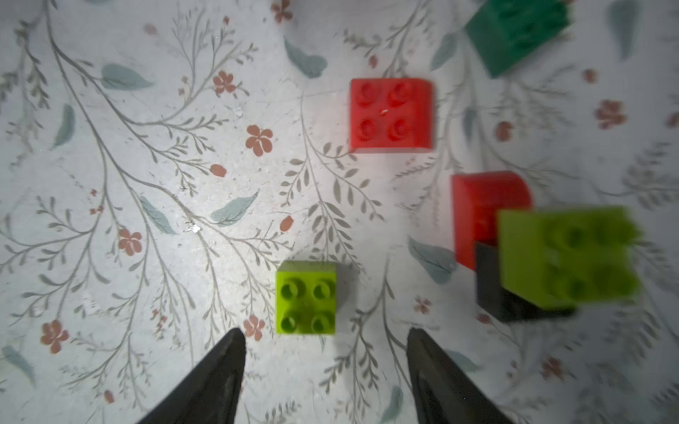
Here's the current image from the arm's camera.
- Measuring in pixels up from the bottom edge of the photo, is the lime green brick at <305, 280> at a greater height than the red lego brick at <390, 103>?
- No.
- With y measured upward from the image's bottom edge, which of the lime green brick at <305, 280> or the red lego brick at <390, 103> comes first when sorting by y ascending?
- The lime green brick.
